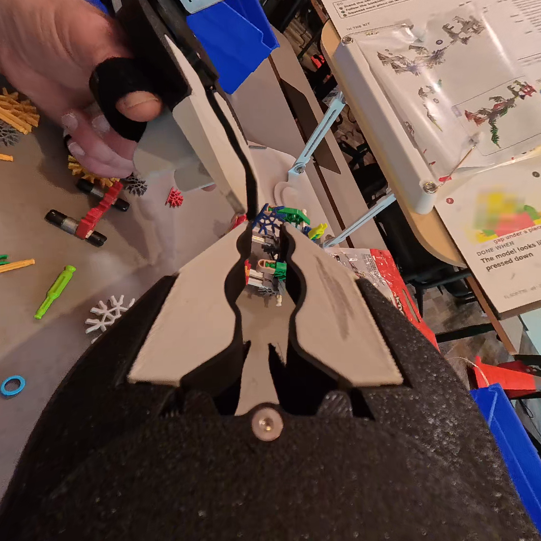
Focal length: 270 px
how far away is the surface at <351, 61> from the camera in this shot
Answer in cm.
26.6
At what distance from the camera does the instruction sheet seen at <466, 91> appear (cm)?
26.7
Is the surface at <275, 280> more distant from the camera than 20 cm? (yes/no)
Yes
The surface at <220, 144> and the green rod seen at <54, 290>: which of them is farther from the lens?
green rod seen at <54, 290>
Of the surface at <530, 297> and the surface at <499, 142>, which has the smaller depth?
surface at <530, 297>
